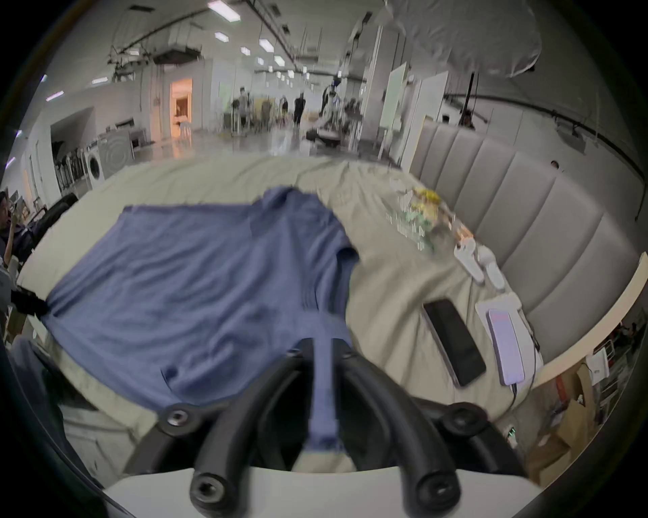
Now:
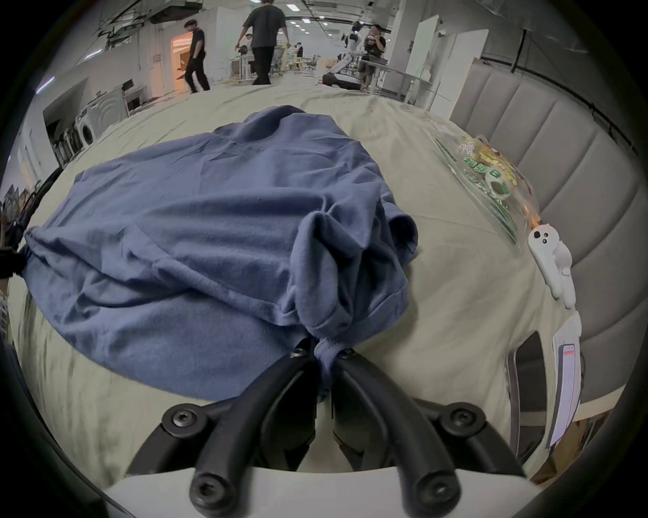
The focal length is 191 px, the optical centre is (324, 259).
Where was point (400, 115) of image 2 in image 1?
[365, 180]
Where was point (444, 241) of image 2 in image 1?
[375, 257]
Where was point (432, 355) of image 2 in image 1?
[365, 299]
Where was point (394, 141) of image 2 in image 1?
[355, 204]
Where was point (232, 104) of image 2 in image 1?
[247, 176]
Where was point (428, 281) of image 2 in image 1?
[363, 273]
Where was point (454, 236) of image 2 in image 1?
[382, 254]
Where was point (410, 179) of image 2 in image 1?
[360, 228]
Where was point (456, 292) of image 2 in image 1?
[379, 277]
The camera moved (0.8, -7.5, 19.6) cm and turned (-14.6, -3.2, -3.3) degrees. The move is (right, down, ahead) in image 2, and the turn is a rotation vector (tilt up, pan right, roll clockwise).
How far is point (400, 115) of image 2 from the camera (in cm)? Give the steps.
Match in image 1: (365, 180)
Lens distortion: too large to triangulate
Depth ≈ 41.8 cm
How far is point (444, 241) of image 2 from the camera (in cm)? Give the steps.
Match in image 1: (375, 257)
Lens distortion: too large to triangulate
Depth ≈ 16.6 cm
